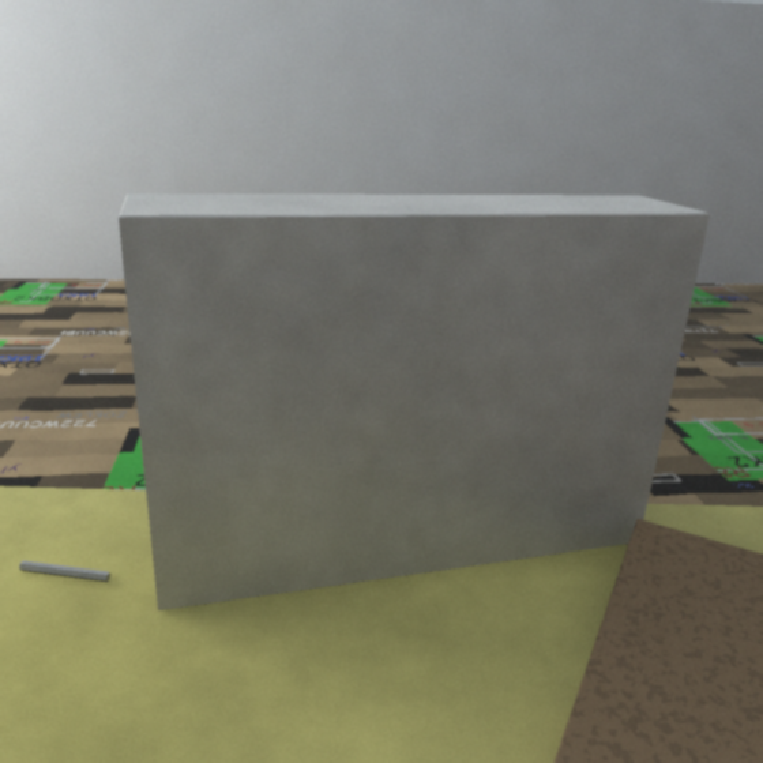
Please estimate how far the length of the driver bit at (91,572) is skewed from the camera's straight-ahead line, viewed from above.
About 83°

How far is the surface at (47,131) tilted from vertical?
About 0°

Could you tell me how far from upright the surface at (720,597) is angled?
About 90°

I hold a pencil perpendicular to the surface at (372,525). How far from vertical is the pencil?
About 90°

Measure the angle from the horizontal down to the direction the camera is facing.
About 23°

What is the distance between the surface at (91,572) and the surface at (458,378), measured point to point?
About 201 millimeters

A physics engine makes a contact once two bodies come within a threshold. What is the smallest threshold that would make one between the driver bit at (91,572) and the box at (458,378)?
About 22 millimeters

